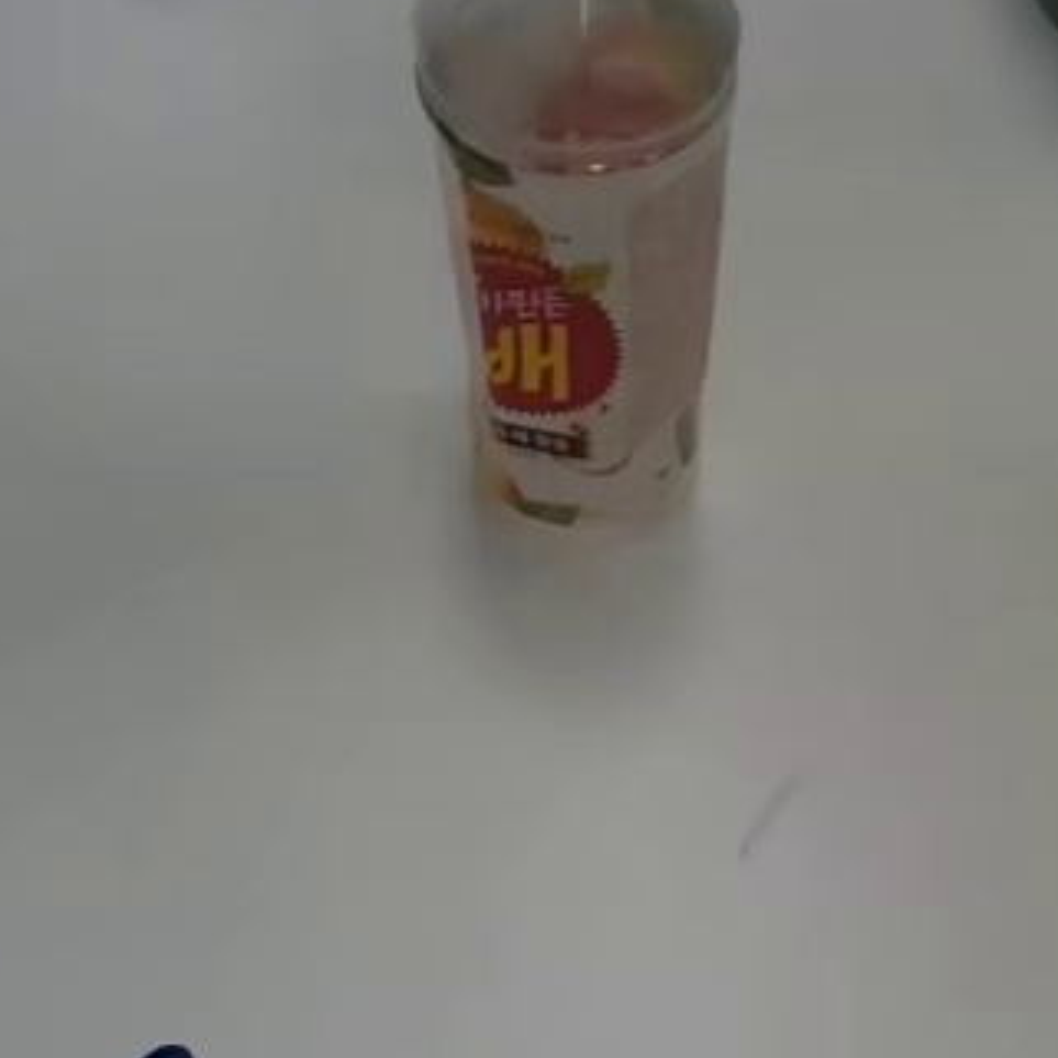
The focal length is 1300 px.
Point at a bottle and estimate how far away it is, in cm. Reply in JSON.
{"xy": [571, 54], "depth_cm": 24.2}
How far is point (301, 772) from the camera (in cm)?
34.0
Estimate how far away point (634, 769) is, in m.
0.35
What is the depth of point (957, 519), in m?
0.39
